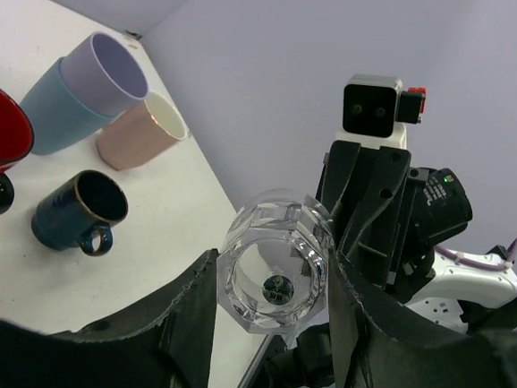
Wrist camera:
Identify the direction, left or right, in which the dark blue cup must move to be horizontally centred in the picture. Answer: right
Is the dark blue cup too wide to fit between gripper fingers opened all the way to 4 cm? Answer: Yes.
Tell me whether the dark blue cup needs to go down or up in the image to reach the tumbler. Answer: up
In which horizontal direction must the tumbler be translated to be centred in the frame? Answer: right
